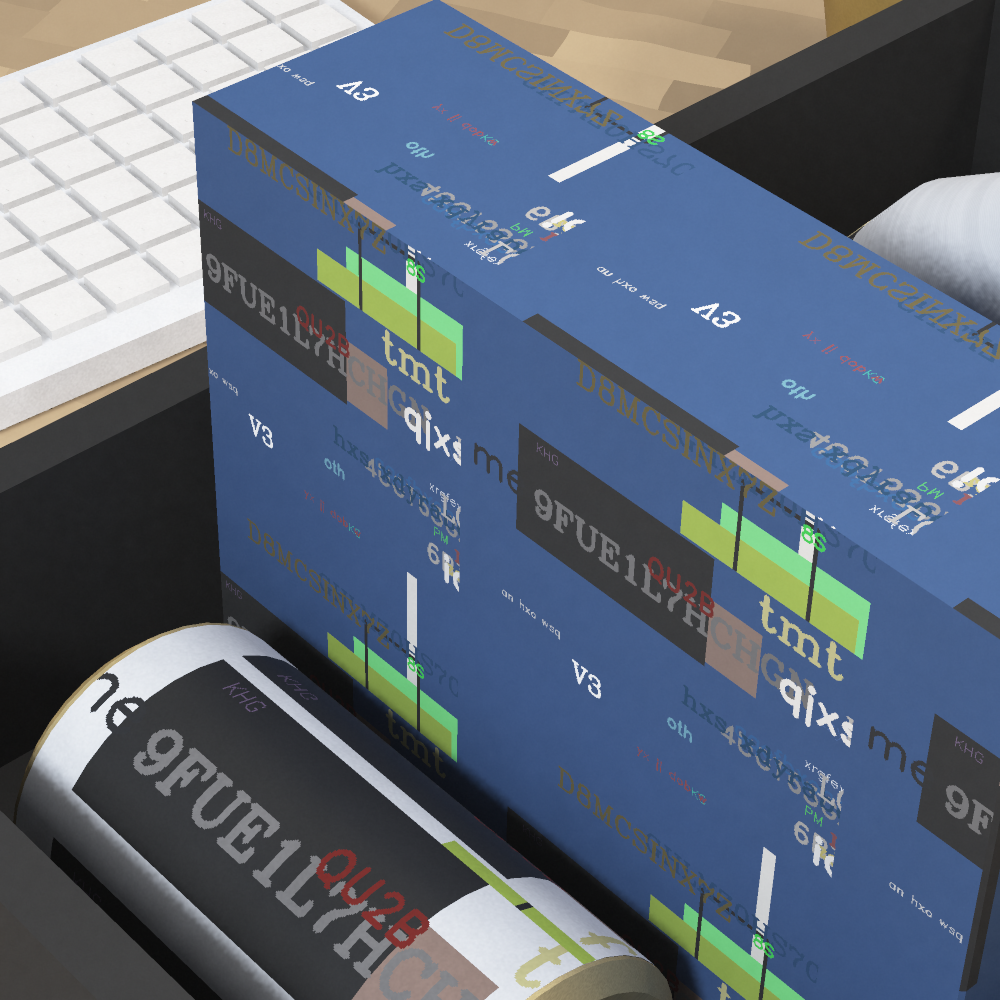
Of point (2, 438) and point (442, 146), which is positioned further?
point (2, 438)

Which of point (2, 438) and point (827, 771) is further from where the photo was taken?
point (2, 438)

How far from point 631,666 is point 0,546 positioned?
0.152 meters

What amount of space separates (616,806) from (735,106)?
0.748 ft

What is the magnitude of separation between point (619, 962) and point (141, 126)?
363mm

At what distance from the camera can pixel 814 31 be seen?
0.831 m

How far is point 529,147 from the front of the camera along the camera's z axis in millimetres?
488

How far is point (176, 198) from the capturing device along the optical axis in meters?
0.728

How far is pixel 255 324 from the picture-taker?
515mm

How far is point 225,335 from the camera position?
1.726ft

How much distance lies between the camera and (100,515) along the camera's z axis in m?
0.567

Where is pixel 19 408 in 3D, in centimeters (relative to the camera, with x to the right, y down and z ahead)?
(-12.0, -2.3, 67.6)

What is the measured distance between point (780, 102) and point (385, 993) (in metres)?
0.284

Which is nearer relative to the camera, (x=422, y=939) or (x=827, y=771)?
(x=827, y=771)

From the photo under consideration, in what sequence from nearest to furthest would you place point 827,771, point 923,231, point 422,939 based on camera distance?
1. point 827,771
2. point 422,939
3. point 923,231

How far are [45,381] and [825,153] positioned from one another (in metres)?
0.204

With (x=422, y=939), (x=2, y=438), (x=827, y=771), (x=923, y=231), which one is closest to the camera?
(x=827, y=771)

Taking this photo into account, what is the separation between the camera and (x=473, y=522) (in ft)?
1.593

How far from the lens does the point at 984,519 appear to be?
410 millimetres

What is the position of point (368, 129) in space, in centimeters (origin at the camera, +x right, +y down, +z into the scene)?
(-2.4, -6.7, 49.2)

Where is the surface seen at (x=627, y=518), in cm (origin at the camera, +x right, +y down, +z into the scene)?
(2.1, 0.3, 44.8)

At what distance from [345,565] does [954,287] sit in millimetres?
130

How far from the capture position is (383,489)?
50.5 centimetres
